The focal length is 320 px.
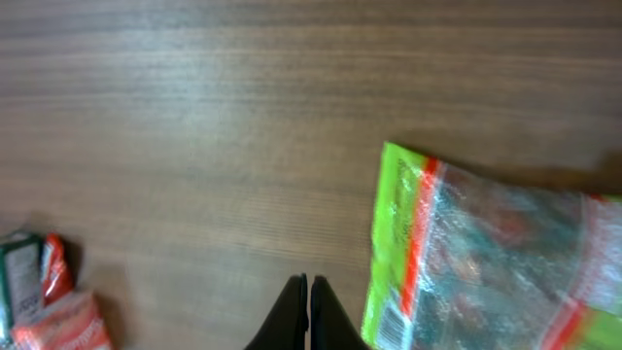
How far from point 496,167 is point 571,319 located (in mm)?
83

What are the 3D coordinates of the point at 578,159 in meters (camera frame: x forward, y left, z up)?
(0.167, -0.145, 0.007)

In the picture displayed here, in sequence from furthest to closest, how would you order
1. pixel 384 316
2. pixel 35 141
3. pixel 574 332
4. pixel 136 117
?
pixel 35 141, pixel 136 117, pixel 384 316, pixel 574 332

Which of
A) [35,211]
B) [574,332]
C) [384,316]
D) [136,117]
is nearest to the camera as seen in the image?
[574,332]

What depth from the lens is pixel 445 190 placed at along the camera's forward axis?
0.164 m

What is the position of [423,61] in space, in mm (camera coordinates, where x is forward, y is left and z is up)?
(174, -64, 62)

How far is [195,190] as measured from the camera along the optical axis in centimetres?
23.0

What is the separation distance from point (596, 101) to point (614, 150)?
2.8 cm

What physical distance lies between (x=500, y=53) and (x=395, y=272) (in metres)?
0.135

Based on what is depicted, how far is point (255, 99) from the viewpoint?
20.2 centimetres

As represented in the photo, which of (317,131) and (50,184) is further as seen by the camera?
(50,184)

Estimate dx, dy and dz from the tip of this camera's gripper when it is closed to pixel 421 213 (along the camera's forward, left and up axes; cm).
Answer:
(7.6, -6.2, 1.3)

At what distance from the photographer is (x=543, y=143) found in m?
0.169

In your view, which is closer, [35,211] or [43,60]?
[43,60]

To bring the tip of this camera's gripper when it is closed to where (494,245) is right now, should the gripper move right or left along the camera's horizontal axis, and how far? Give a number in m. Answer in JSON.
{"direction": "right", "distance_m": 0.094}

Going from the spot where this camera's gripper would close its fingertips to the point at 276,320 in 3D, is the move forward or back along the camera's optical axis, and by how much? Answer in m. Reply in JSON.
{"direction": "back", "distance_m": 0.029}

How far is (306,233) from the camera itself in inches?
8.57

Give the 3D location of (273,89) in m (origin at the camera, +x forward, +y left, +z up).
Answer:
(0.197, 0.022, 0.053)

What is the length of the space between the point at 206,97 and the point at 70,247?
0.197 m

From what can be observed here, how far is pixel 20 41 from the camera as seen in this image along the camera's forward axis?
0.234 meters

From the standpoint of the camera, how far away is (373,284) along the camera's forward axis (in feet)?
0.698

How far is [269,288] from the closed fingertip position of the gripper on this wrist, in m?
0.154

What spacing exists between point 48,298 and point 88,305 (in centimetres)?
3.8

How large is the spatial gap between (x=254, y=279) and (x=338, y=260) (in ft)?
0.225

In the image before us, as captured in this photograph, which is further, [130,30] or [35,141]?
[35,141]

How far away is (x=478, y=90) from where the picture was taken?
171mm

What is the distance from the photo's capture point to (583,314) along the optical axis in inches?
6.08
